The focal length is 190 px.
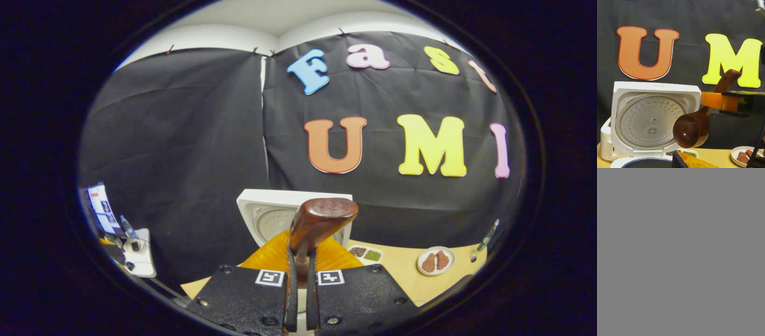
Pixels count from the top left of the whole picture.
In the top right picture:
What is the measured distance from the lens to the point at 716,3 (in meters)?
0.92

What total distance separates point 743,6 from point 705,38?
325 mm

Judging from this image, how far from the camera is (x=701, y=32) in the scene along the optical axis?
0.94 m

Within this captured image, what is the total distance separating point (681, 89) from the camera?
0.46m

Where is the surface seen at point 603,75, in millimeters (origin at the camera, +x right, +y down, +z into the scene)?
(-395, -45, 877)

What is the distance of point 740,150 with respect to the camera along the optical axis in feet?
2.82

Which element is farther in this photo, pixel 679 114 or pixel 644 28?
pixel 644 28

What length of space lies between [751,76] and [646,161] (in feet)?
2.49

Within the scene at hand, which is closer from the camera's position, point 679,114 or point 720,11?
point 679,114

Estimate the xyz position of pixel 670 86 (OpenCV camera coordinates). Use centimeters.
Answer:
(-2.7, 0.7, 46.3)

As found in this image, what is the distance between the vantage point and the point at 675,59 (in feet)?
3.06

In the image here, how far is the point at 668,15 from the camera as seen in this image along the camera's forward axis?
90.1cm

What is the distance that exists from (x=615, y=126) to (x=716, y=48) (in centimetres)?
71.3

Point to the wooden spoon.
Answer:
(692, 128)

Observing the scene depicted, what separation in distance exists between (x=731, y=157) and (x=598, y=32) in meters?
0.96

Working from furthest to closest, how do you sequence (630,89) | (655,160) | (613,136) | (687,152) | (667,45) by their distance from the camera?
(667,45)
(687,152)
(655,160)
(613,136)
(630,89)

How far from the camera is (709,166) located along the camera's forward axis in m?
0.12

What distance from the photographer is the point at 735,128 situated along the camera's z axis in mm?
993
